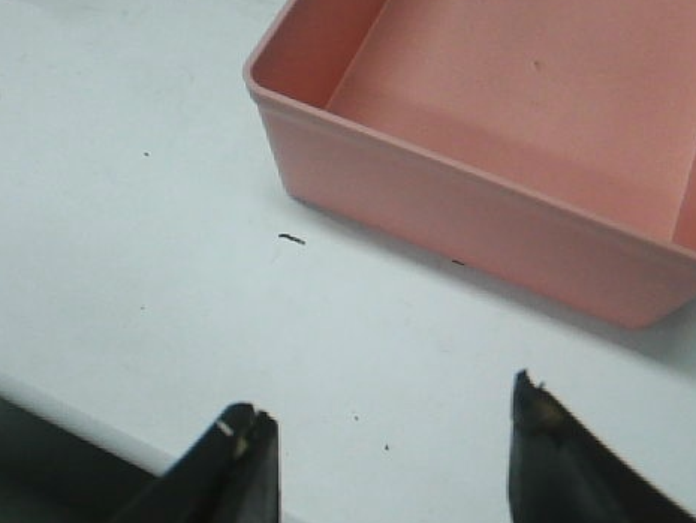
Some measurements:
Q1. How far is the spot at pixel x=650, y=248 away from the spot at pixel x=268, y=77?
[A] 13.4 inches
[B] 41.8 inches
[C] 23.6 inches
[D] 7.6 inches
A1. D

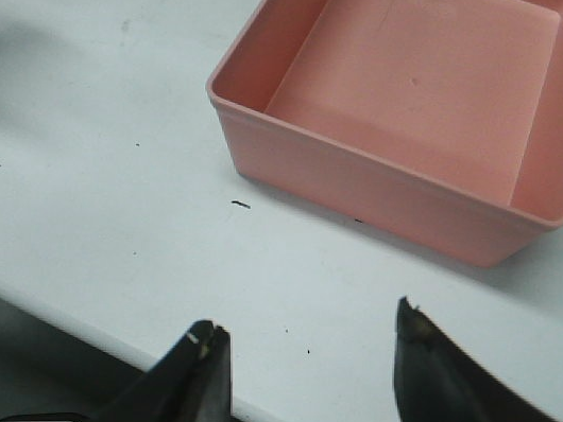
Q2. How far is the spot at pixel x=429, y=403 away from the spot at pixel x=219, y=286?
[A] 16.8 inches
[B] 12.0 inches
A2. B

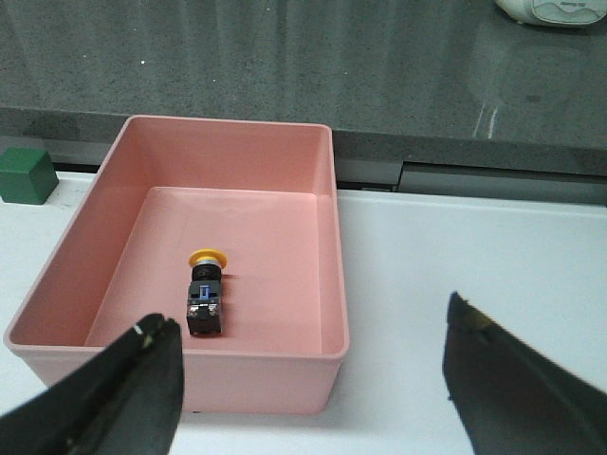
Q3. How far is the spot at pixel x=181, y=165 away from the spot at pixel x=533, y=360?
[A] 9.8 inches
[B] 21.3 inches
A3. B

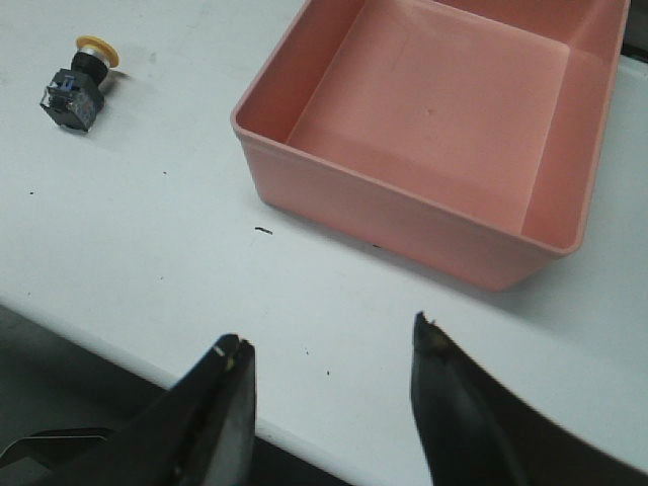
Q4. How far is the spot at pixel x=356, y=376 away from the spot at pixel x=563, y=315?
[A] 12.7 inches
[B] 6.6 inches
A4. B

